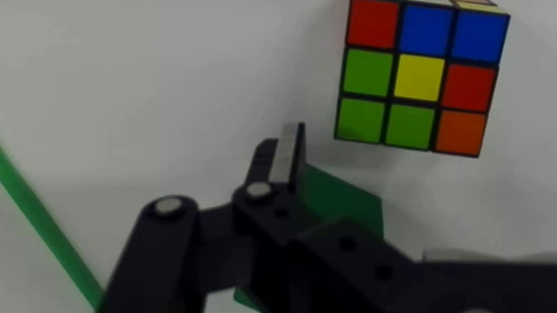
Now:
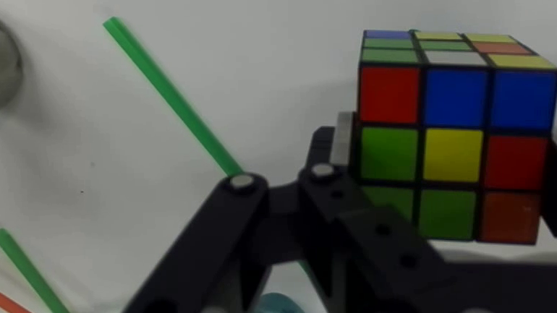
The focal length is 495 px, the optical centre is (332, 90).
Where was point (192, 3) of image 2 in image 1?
[61, 100]
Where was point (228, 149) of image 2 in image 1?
[84, 254]
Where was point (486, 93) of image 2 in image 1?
moved
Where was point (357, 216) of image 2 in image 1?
on the gripper
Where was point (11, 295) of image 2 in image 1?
out of view
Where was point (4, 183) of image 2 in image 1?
out of view
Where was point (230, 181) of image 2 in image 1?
on the gripper
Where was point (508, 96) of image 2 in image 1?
moved
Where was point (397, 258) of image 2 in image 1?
on the gripper
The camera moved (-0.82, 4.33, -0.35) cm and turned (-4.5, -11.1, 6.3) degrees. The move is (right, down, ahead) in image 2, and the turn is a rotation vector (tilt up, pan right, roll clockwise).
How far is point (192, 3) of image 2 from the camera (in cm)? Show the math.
Same point in image 1: (61, 100)
Lens distortion: small
Corrected for the turn = (61, 100) rotated by (4.5, 11.1, -6.3) degrees = (175, 84)
Parallax in y = 84 - 3 = 81 px
Pixels from centre = 84 - 90 = -6 px
Depth = (focal length × move down - pixels from centre × move ahead) / parallax = (495 × 4.33 - (-6) × (-0.35)) / 81 = (2143.35 - 2.1) / 81 = 2141.25 / 81 = 26.4 cm
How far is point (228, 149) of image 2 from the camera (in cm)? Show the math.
Same point in image 1: (84, 254)
Lens distortion: small
Corrected for the turn = (84, 254) rotated by (4.5, 11.1, -6.3) degrees = (214, 221)
Parallax in y = 221 - 149 = 72 px
Pixels from centre = 221 - 90 = 131 px
Depth = (focal length × move down - pixels from centre × move ahead) / parallax = (495 × 4.33 - 131 × (-0.35)) / 72 = (2143.35 - (-45.85)) / 72 = 2189.2 / 72 = 30.4 cm
